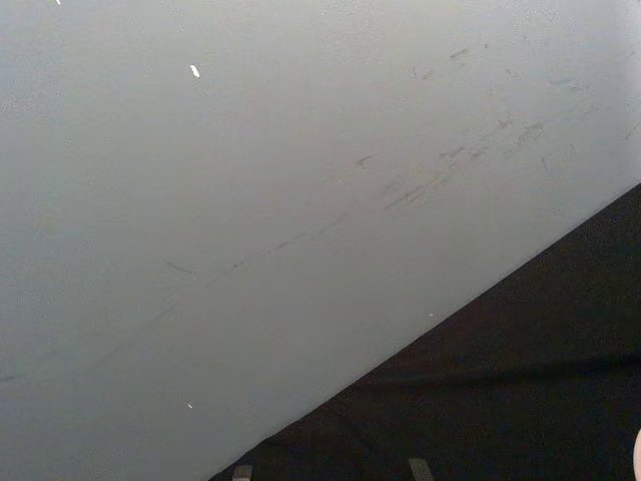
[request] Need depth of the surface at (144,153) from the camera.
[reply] 334 millimeters
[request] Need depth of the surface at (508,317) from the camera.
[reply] 305 millimeters
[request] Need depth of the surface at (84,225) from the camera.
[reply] 329 millimeters
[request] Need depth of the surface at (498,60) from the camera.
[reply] 436 millimeters
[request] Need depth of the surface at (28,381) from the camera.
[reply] 340 millimeters
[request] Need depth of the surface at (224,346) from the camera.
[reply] 394 millimeters
